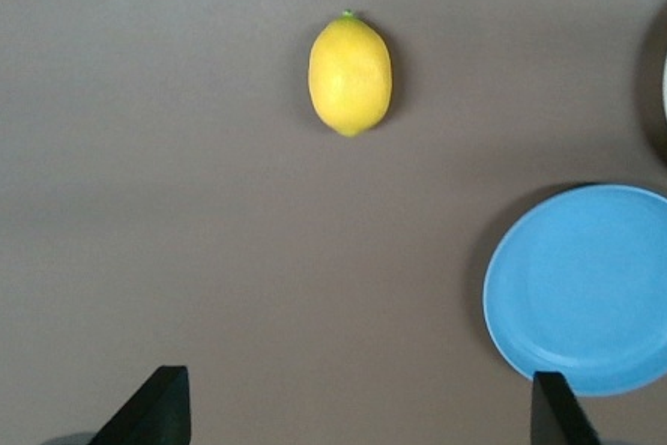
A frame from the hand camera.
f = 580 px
Based on the photo, the length of the lemon at column 349, row 75 is estimated at 9.4 centimetres.
The lemon at column 349, row 75 has a width of 6.1 centimetres.
The straight-line distance between the blue plate at column 601, row 281 and the lemon at column 349, row 75 is 28.7 centimetres.
